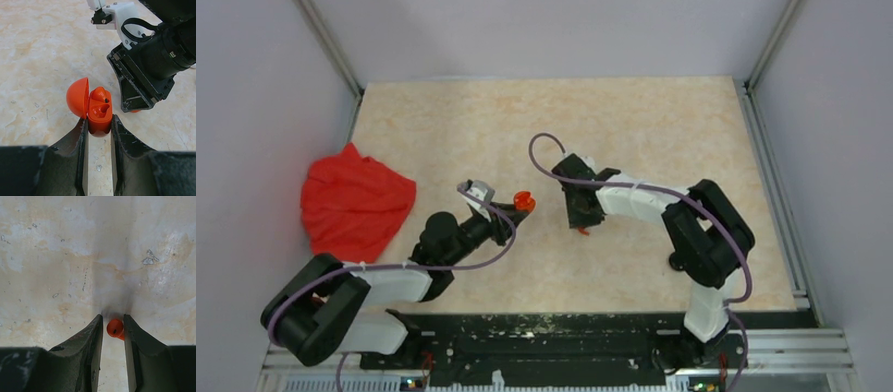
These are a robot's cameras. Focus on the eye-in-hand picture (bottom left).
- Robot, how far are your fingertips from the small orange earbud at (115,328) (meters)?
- 0.010 m
